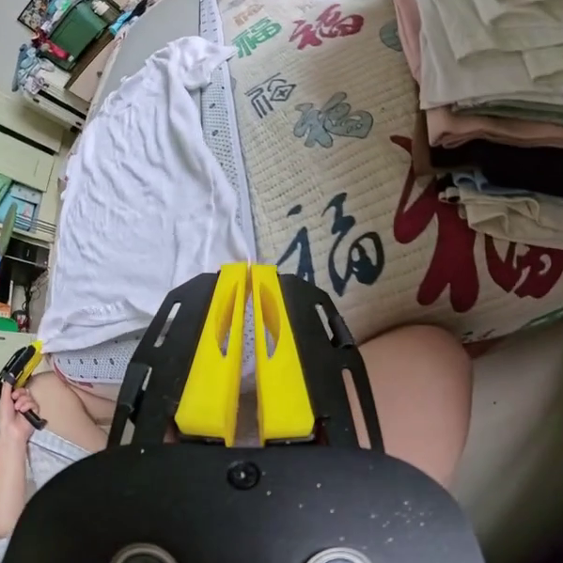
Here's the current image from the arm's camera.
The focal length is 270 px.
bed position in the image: (351, 125)
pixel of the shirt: (145, 209)
